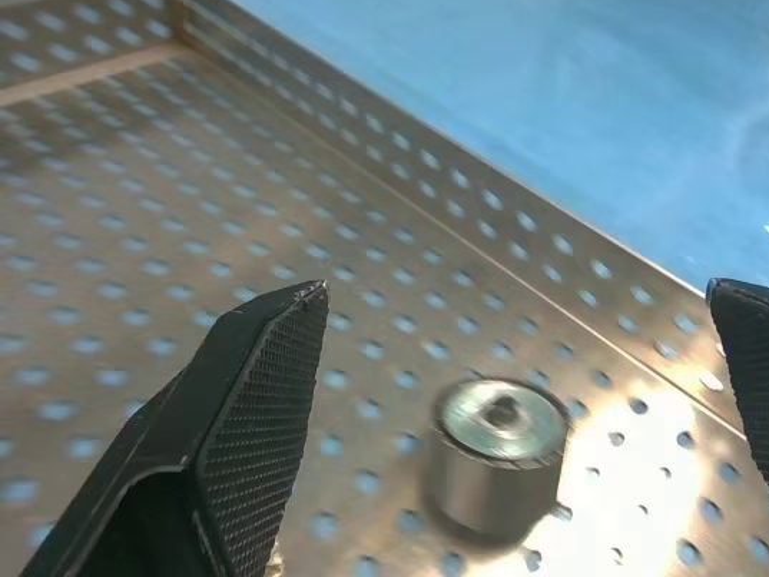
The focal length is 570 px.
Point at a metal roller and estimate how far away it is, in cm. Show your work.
Pixel: (497, 437)
Edge pixels: (481, 538), (507, 381)
Span in the image = sqrt((507 - 481)^2 + (538 - 381)^2) = 159 px
Physical span: about 4.7 cm
Depth = focal length * physical span / span in the image = 570 * 4.7 / 159 = 16.8 cm
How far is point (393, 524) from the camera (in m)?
0.165
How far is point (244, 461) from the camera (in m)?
0.067
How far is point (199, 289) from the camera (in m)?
0.222
